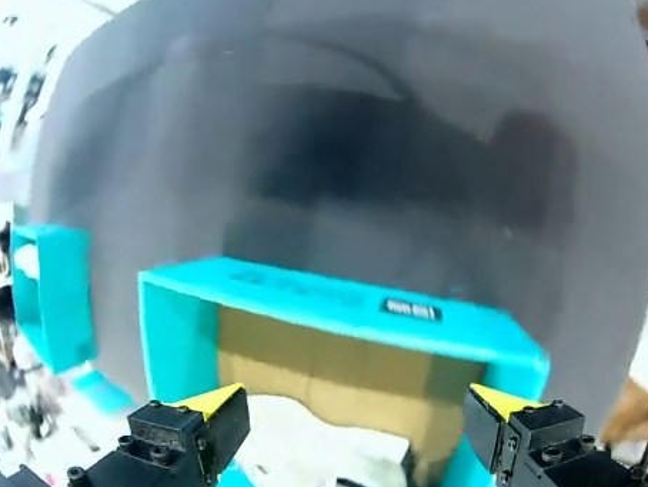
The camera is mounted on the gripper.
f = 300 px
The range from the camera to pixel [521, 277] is 28.1 cm.
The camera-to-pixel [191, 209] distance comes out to 41.4 cm.
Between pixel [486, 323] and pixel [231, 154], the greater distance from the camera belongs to pixel [231, 154].
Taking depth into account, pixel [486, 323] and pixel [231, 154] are 36.6 cm apart.
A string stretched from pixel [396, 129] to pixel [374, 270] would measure 16.4 cm.
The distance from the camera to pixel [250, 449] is 32.0 cm.
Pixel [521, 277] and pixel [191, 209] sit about 44.1 cm from each other.
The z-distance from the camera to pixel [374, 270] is 33.4 cm.
